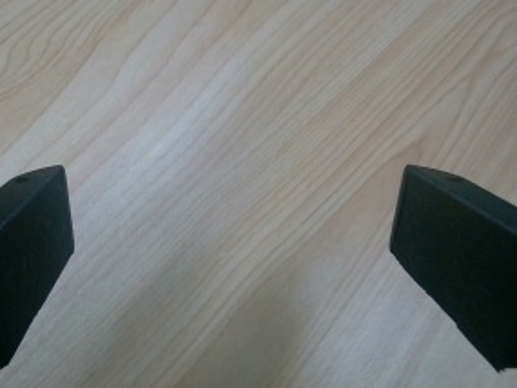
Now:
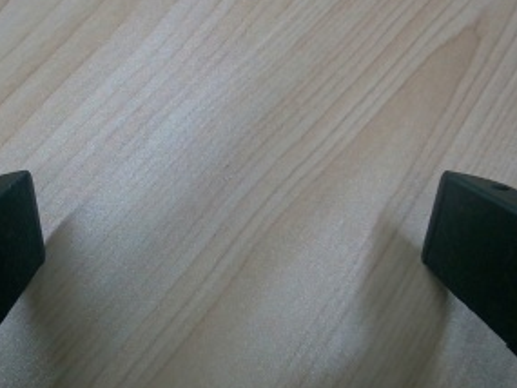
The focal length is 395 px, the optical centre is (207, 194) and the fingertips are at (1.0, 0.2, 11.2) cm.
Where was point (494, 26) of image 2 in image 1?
[433, 144]
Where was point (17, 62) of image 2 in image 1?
[63, 147]
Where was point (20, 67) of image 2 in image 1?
[66, 152]
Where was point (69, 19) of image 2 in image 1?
[106, 114]
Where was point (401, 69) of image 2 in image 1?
[360, 175]
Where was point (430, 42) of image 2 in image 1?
[384, 154]
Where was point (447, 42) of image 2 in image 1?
[396, 155]
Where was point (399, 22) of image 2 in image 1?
[362, 136]
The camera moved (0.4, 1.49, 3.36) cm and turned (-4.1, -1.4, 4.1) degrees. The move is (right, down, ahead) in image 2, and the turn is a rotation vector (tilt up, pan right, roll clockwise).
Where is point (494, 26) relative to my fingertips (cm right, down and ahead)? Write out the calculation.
Match in image 1: (433, 144)
Lens distortion: small
Corrected for the turn = (433, 144) rotated by (4.1, 1.4, -4.1) degrees = (444, 97)
Parallax in y = 97 - 26 = 71 px
Pixels from centre = 97 - 194 = -97 px
Depth = (focal length * move down - pixels from centre * move ahead) / parallax = (395 * 1.49 - (-97) * 3.36) / 71 = (588.55 - (-325.92)) / 71 = 914.47 / 71 = 12.9 cm
Right of the camera ≈ 9.5 cm
Down from the camera ≈ -5.6 cm
Offset = (right, down, depth) - fingertips = (9.5, -5.6, 12.9) - (1.0, 0.2, 11.2) = (8.5, -5.8, 1.7) cm
Between the fingers? no
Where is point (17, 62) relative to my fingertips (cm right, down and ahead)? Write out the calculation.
Match in image 1: (63, 147)
Lens distortion: small
Corrected for the turn = (63, 147) rotated by (4.1, 1.4, -4.1) degrees = (68, 129)
Parallax in y = 129 - 62 = 67 px
Pixels from centre = 129 - 194 = -65 px
Depth = (focal length * move down - pixels from centre * move ahead) / parallax = (395 * 1.49 - (-65) * 3.36) / 67 = (588.55 - (-218.4)) / 67 = 806.95 / 67 = 12.0 cm
Right of the camera = (x - centre x) * depth / focal length = (17 - 207) * 12.0 / 395 = -5.8 cm
Down from the camera = (y - centre y) * depth / focal length = (62 - 194) * 12.0 / 395 = -4.0 cm
Offset = (right, down, depth) - fingertips = (-5.8, -4.0, 12.0) - (1.0, 0.2, 11.2) = (-6.8, -4.2, 0.8) cm
Between the fingers? no
